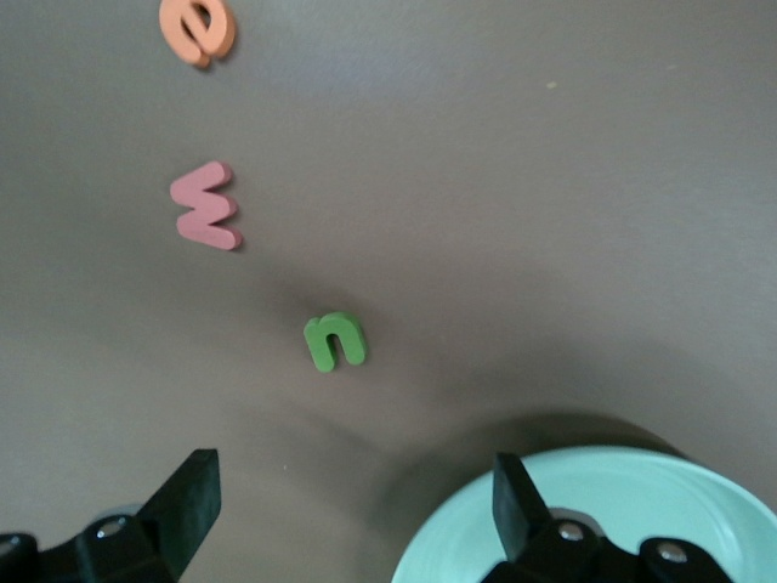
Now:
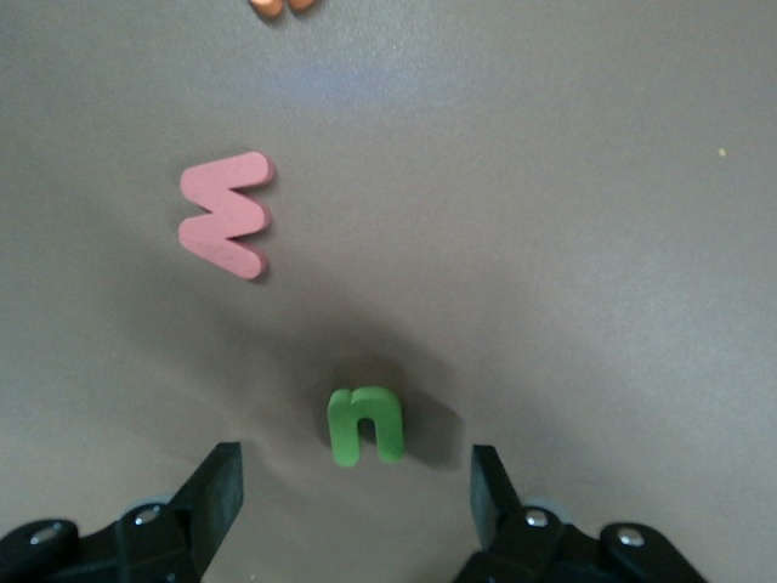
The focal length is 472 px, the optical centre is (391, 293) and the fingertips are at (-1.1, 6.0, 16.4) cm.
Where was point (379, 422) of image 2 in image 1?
[342, 335]
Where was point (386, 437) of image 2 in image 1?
[350, 346]
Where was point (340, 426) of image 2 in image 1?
[315, 343]
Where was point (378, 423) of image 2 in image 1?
[341, 336]
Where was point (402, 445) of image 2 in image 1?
[363, 351]
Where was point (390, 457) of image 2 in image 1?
[355, 358]
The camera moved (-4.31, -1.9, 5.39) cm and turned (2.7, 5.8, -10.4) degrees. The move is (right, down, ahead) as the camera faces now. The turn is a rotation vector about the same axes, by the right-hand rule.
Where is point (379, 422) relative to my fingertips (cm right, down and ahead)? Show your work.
Match in image 1: (342, 335)
Lens distortion: small
With the camera's turn undone = (342, 335) rotated by (-2.7, -5.8, 10.4) degrees = (284, 344)
Shift in x = 284 − 379 = -95 px
Pixels from centre = 284 − 391 = -107 px
Depth = (focal length × move right − pixels from centre × move ahead) ÷ shift = (472 × (-4.31) − (-107) × 5.39) ÷ (-95) = (-2034.32 − (-576.73)) ÷ (-95) = -1457.59 ÷ (-95) = 15.3 cm
Right of the camera = (x − centre x) × depth ÷ focal length = (379 − 391) × 15.3 ÷ 472 = -0.4 cm
Down from the camera = (y − centre y) × depth ÷ focal length = (422 − 293) × 15.3 ÷ 472 = 4.2 cm
From the fingertips = (right, down, depth) − fingertips = (-0.4, 4.2, 15.3) − (-1.1, 6.0, 16.4) = (0.7, -1.8, -1.1) cm
Between the fingers? no
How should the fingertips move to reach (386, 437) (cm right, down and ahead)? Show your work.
Match in image 1: (350, 346)
Lens distortion: small
With the camera's turn undone = (350, 346) rotated by (-2.7, -5.8, 10.4) degrees = (290, 357)
Shift in x = 290 − 386 = -96 px
Pixels from centre = 290 − 391 = -101 px
Depth = (focal length × move right − pixels from centre × move ahead) ÷ shift = (472 × (-4.31) − (-101) × 5.39) ÷ (-96) = (-2034.32 − (-544.39)) ÷ (-96) = -1489.93 ÷ (-96) = 15.5 cm
Right of the camera = (x − centre x) × depth ÷ focal length = (386 − 391) × 15.5 ÷ 472 = -0.2 cm
Down from the camera = (y − centre y) × depth ÷ focal length = (437 − 293) × 15.5 ÷ 472 = 4.7 cm
From the fingertips = (right, down, depth) − fingertips = (-0.2, 4.7, 15.5) − (-1.1, 6.0, 16.4) = (0.9, -1.3, -0.9) cm
Between the fingers? maybe
